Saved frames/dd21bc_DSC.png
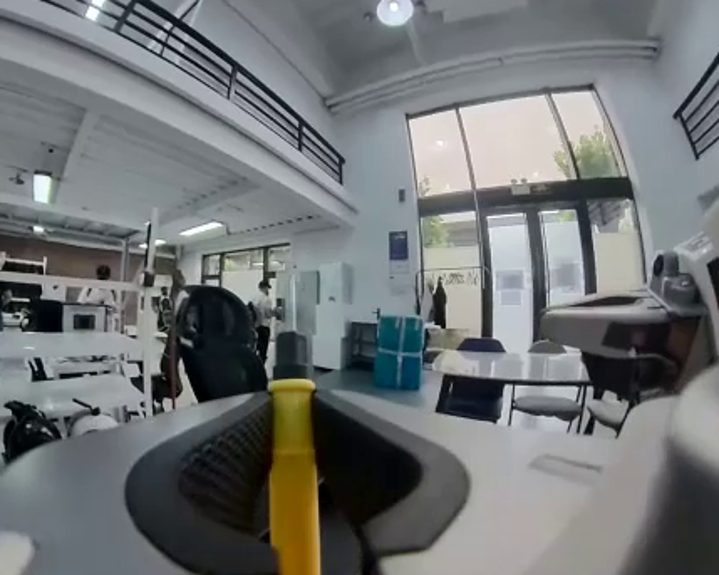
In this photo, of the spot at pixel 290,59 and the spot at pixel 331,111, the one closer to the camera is the spot at pixel 290,59.
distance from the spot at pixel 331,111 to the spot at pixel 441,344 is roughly 4.72 m
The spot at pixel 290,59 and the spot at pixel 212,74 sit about 2.13 m from each other.
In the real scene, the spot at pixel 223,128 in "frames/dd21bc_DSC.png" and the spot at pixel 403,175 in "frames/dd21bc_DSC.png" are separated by 3.20 m, point to point.
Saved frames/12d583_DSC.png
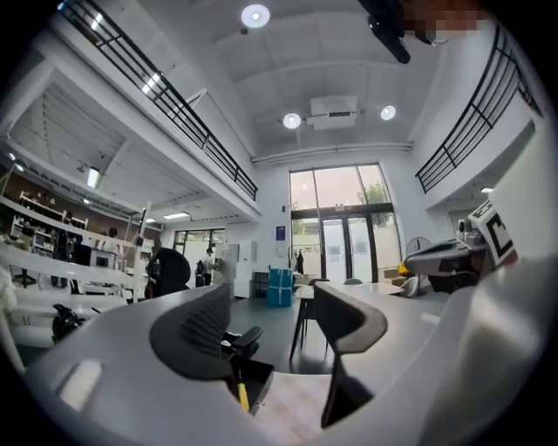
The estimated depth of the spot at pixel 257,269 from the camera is 4.06 m.
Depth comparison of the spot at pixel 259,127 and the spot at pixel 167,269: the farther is the spot at pixel 259,127.
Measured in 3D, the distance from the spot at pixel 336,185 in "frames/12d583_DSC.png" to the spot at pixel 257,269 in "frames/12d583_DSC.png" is 4.09 m.
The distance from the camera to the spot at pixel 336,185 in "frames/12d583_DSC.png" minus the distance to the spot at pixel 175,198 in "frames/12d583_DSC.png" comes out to 1.35 m.
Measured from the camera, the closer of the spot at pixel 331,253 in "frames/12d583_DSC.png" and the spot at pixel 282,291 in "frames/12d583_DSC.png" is the spot at pixel 282,291 in "frames/12d583_DSC.png".
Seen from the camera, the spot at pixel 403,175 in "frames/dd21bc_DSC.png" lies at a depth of 4.24 m.
